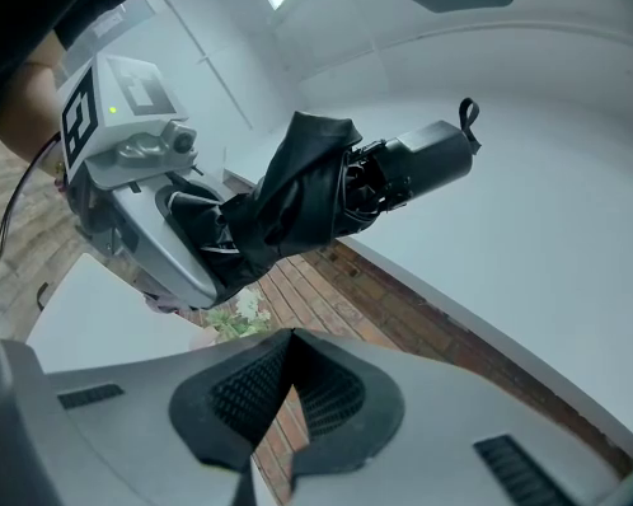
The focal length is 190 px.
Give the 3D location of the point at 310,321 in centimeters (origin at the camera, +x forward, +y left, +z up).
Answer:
(59.5, 1.6, -21.4)

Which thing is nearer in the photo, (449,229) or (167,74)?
(449,229)

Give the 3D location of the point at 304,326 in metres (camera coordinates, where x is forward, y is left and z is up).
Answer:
(0.592, 0.035, -0.231)

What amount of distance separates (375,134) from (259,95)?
2131 millimetres

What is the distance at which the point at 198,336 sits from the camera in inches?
21.13

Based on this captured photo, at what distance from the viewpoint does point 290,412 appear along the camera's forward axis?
0.451 meters

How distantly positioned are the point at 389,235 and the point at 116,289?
31.12 inches

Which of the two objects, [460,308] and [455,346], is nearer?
[460,308]

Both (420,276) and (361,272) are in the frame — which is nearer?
(420,276)

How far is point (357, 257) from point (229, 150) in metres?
2.410

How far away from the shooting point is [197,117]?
5.806 ft

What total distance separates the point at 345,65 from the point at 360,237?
212.7cm

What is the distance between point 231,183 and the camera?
1.936 m

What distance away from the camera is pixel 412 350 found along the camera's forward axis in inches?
17.08

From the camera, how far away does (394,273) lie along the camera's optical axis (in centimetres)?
50.4

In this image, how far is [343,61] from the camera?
1458mm

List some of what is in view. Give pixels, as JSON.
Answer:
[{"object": "handle", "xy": [431, 154]}]

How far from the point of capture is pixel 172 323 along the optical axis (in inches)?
20.66
